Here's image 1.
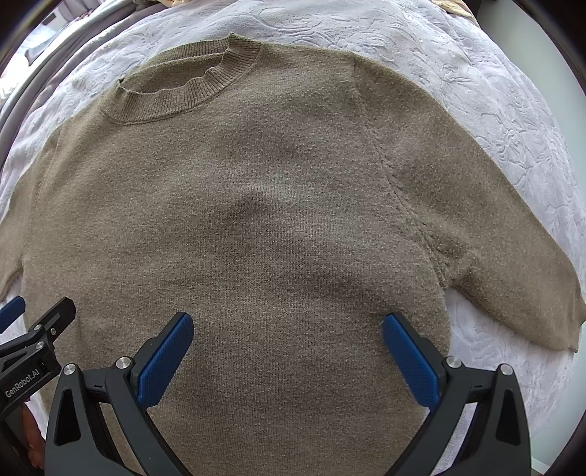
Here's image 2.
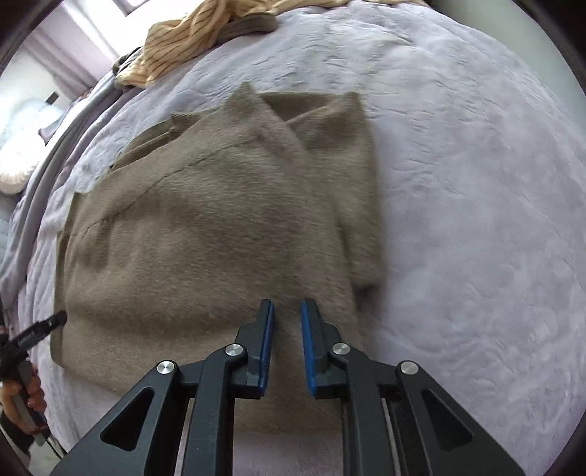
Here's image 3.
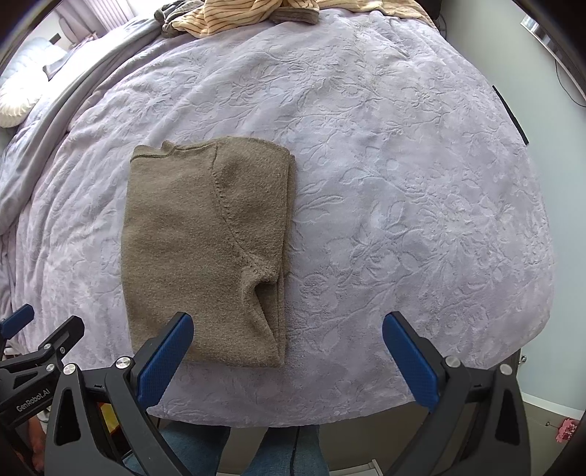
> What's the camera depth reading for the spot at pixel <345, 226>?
The range from the camera to the spot at pixel <345, 226> is 26.3cm.
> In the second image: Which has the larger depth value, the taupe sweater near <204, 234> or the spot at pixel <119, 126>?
Of the two, the taupe sweater near <204, 234> and the spot at pixel <119, 126>, the farther is the spot at pixel <119, 126>.
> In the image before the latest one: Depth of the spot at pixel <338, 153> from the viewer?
The spot at pixel <338, 153> appears at a camera distance of 14.1cm.
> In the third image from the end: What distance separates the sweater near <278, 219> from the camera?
From where the picture was taken, the sweater near <278, 219> is about 13.4cm away.
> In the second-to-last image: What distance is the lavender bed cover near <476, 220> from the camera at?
The camera sees the lavender bed cover near <476, 220> at a depth of 11.6cm.
